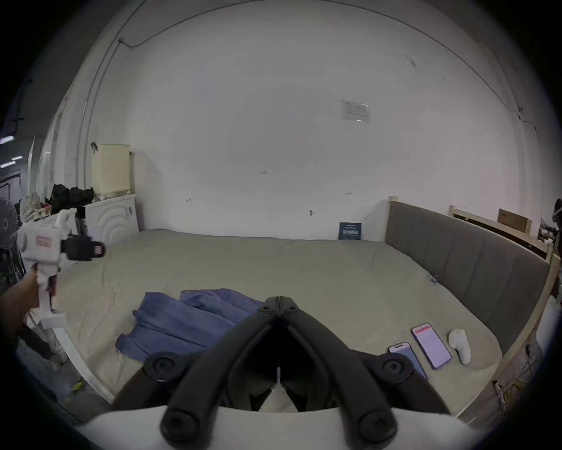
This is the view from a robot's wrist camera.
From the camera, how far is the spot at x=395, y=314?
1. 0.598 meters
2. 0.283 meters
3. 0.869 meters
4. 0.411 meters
4. 0.411 meters
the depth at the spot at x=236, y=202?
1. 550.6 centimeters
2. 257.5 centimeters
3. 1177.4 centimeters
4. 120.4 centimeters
4. 120.4 centimeters
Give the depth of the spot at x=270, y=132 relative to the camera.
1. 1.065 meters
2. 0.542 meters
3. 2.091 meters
1. 1.065 meters
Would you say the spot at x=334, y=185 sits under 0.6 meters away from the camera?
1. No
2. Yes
1. No
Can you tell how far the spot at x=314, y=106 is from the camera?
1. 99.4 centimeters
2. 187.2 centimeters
1. 99.4 centimeters
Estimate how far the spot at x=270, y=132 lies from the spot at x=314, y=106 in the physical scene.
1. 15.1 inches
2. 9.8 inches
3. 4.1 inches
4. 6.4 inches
1. 15.1 inches
